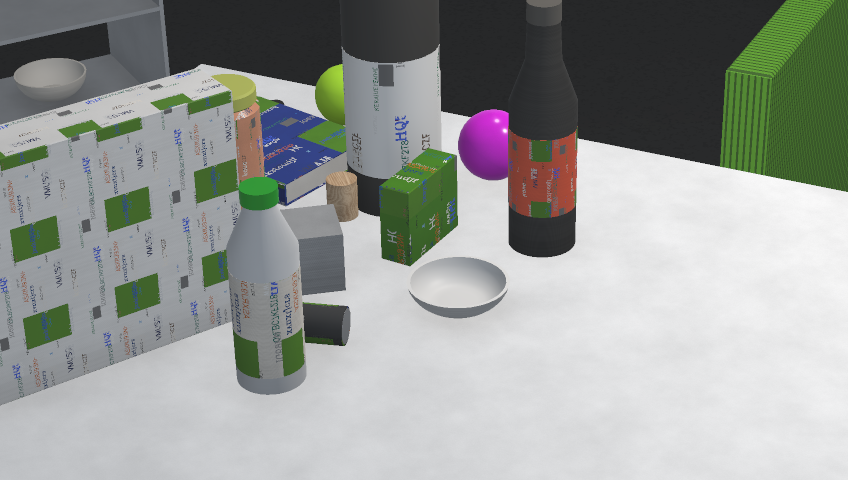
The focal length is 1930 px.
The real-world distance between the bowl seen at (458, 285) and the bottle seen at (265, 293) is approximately 0.8 feet.
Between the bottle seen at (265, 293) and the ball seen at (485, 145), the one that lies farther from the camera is the ball.
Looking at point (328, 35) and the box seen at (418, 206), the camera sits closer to the box seen at (418, 206).
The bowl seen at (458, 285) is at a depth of 5.4 feet.
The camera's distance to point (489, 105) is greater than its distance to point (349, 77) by 6.7 feet.
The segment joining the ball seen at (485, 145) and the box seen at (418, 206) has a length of 0.5 feet.
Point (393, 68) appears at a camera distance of 5.6 feet.
